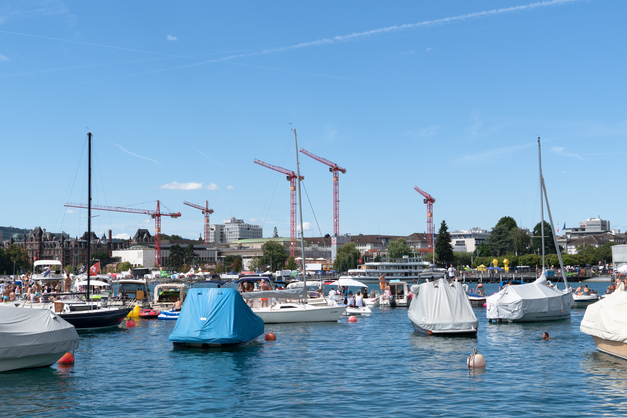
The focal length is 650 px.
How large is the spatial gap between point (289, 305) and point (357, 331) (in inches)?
289

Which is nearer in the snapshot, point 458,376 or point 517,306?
point 458,376

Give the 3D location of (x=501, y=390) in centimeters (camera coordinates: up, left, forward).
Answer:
(-638, -662, 2287)

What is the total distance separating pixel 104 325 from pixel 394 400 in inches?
1267

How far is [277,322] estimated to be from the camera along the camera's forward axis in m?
51.0

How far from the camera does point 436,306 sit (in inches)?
1604

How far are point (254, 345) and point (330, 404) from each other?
17.6m

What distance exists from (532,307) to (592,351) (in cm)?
1779

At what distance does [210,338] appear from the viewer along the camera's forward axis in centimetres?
3508

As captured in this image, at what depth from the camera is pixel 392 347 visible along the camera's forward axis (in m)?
36.4

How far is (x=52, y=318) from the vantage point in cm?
2785

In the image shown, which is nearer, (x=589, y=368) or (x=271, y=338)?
(x=589, y=368)

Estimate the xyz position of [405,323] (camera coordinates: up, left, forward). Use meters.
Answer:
(-9.29, -7.39, 52.37)

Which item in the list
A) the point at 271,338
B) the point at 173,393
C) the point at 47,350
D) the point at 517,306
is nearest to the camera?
the point at 173,393

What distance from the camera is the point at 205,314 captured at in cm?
3562

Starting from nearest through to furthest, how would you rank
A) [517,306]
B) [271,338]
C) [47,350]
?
[47,350]
[271,338]
[517,306]

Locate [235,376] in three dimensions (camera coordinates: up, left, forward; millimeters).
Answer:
(-6890, 3207, 26594)

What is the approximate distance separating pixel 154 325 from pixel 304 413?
36252 mm

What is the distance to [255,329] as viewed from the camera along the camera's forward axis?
37.1 metres

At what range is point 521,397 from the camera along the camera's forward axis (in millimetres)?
21483

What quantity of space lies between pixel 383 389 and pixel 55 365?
51.9ft

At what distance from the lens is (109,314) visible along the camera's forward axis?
47.7 meters
